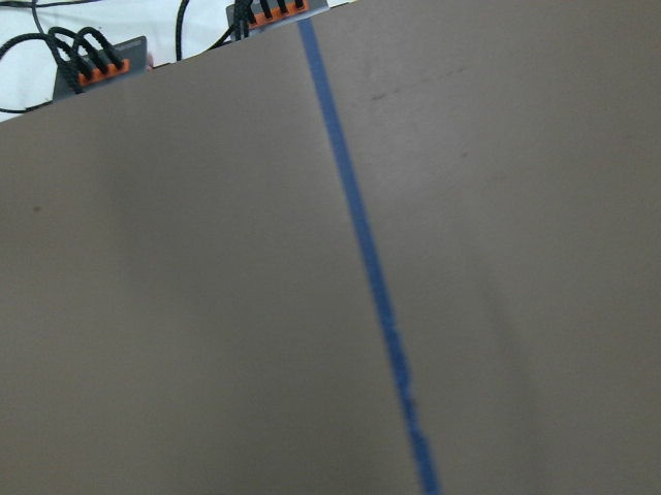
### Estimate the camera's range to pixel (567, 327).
Approximately 0.281 meters

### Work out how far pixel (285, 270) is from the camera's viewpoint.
Approximately 0.308 meters

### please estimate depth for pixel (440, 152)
Approximately 0.314 meters

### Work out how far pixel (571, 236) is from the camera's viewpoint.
Approximately 0.292 meters

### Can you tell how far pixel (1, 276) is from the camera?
Approximately 0.328 meters

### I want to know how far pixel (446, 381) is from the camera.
Approximately 0.282 meters

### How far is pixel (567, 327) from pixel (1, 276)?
Approximately 0.371 meters

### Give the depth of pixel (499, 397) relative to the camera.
Approximately 0.277 meters

